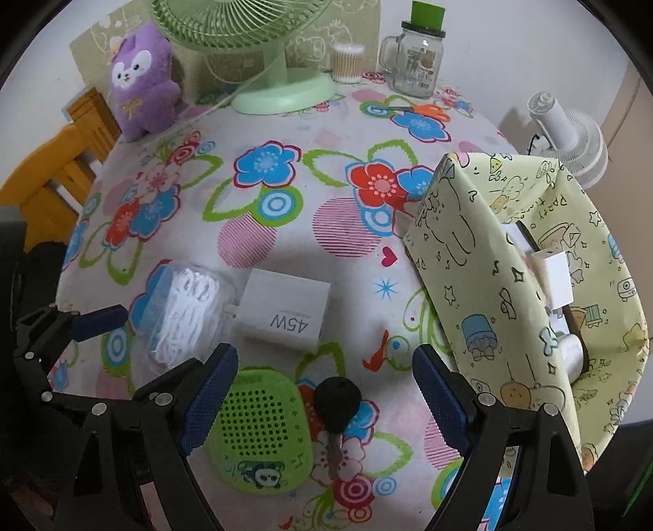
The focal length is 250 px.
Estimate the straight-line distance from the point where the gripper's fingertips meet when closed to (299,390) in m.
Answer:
0.053

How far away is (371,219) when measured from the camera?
0.216 m

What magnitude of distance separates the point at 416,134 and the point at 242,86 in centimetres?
27.7

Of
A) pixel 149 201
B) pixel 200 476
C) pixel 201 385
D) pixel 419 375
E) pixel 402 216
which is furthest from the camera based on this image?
pixel 149 201

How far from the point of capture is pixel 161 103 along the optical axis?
27.0 centimetres

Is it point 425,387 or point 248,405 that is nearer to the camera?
point 425,387

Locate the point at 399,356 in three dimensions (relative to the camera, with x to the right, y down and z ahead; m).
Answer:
(0.054, 0.055, 0.168)

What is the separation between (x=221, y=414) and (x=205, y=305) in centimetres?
7.8

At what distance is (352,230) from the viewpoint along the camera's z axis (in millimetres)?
211

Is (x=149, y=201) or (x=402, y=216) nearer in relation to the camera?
(x=402, y=216)

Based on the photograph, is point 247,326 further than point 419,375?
Yes

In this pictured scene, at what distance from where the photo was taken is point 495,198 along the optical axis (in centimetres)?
15.0

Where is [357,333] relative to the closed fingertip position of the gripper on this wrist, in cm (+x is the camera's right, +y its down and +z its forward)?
(2.2, 0.2, 4.6)

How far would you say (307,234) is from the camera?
0.686ft

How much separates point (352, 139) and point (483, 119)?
29.0 centimetres

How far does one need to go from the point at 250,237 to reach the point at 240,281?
42 mm

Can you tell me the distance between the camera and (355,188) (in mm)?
232

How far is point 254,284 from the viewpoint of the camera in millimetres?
164

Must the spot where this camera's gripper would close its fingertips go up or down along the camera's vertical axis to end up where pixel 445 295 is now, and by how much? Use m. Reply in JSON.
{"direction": "up", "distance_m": 0.026}

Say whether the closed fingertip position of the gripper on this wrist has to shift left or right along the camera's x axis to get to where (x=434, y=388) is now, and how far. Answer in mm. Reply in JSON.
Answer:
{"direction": "right", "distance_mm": 43}

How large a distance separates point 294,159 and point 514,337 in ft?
0.844

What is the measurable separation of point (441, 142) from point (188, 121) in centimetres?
39.3

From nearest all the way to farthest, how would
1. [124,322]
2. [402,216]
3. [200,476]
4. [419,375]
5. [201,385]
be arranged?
[201,385], [419,375], [200,476], [124,322], [402,216]

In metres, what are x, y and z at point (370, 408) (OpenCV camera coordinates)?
(0.031, 0.088, 0.154)

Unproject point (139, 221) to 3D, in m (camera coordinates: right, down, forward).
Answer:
(-0.212, -0.067, 0.226)

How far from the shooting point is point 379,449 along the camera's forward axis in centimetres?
14.1

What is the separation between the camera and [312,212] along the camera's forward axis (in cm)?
21.9
